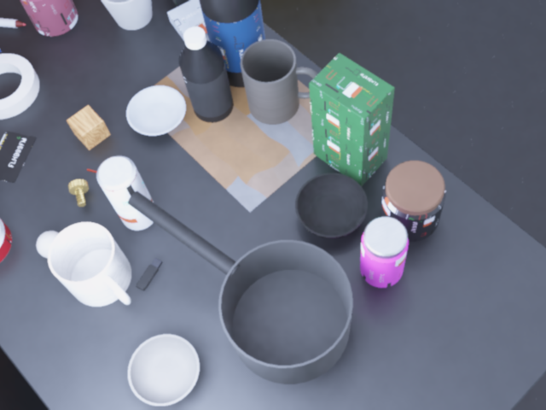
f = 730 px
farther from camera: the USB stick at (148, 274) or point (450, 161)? Point (450, 161)
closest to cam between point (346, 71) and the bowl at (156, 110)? Point (346, 71)
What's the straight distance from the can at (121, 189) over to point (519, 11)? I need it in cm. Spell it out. One hundred eighty-one centimetres
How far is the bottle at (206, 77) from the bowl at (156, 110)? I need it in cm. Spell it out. Fifteen centimetres
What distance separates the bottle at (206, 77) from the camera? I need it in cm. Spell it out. One hundred six centimetres
